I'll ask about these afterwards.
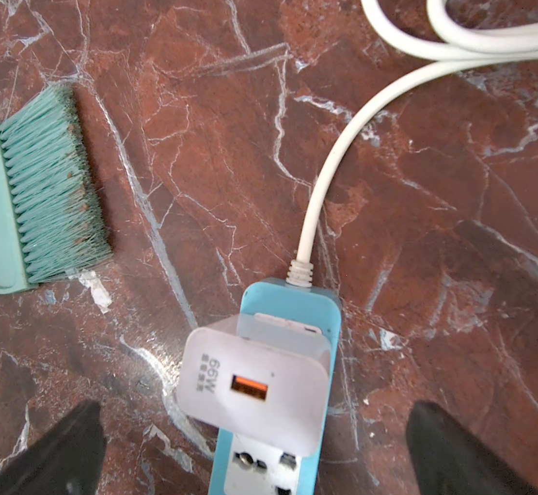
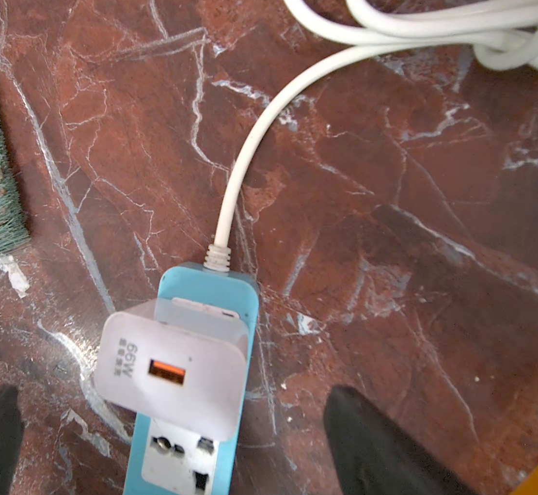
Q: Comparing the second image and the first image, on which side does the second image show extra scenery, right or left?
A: right
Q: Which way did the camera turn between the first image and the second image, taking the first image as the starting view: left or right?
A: right
